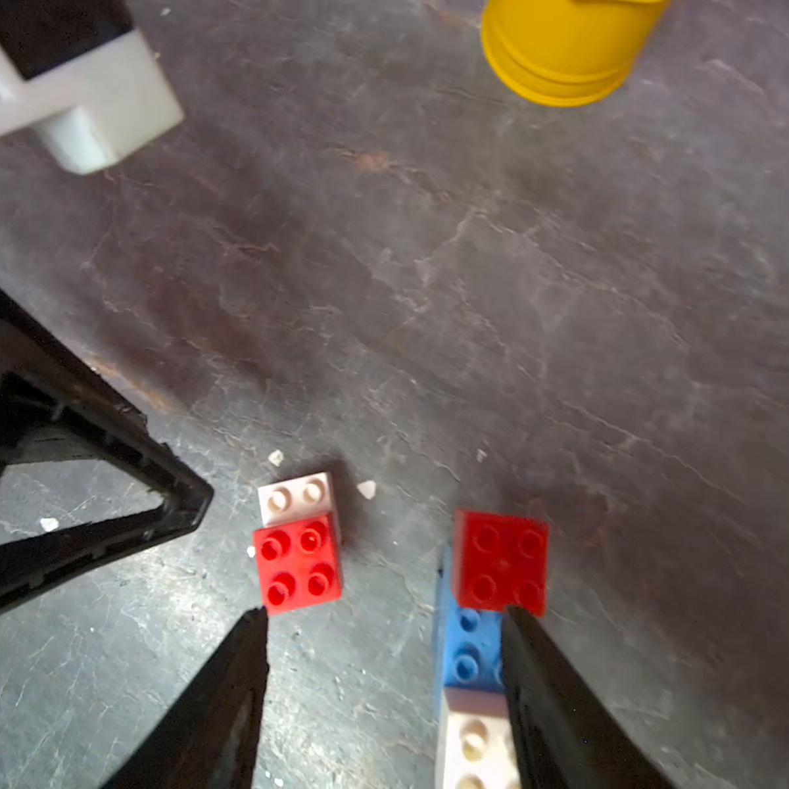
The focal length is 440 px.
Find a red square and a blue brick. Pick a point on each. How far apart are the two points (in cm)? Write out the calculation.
Red square: pixel (498, 544), depth: about 16.1 cm
Blue brick: pixel (467, 631), depth: about 17.3 cm
Offset across the image: about 3.7 cm
Depth offset = 17.3 - 16.1 = 1.2 cm
Total distance = sqrt(offset across the image^2 + depth offset^2) = sqrt(3.7^2 + 1.2^2) = 3.9 cm
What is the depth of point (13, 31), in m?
0.092
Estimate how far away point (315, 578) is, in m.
0.180
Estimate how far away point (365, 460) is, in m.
0.225
